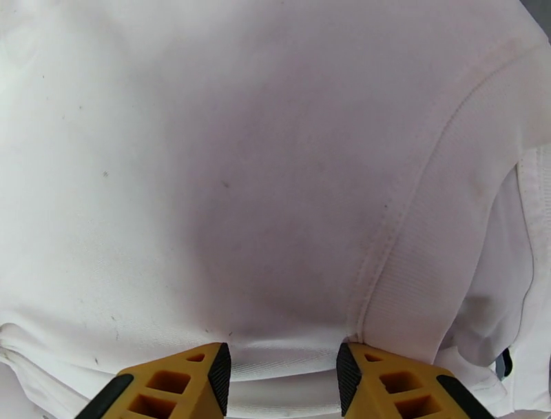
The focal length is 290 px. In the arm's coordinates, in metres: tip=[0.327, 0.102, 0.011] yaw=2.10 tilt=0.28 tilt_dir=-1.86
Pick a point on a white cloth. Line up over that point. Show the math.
White cloth: pixel (271, 178)
Spot straight below the gripper: (292, 350)
Offset right in the image ≈ -0.006 m
Offset up in the image ≈ 0.058 m
Image right, in the arm's axes = (cos(yaw), sin(yaw)) = (cos(2.10), sin(2.10)) = (-0.505, 0.863)
Image up, in the arm's axes = (-sin(yaw), cos(yaw)) = (-0.863, -0.505)
Move = offset right · image right + offset up · image up = -0.006 · (-0.505, 0.863) + 0.058 · (-0.863, -0.505) = (-0.047, -0.034) m
New position = tip + move = (0.327, 0.102) + (-0.047, -0.034) = (0.280, 0.068) m
Distance to move = √((-0.047)² + (-0.034)²) = 0.058 m
Lined up already (within 0.02 m)? 0.058 ≥ 0.02, so no
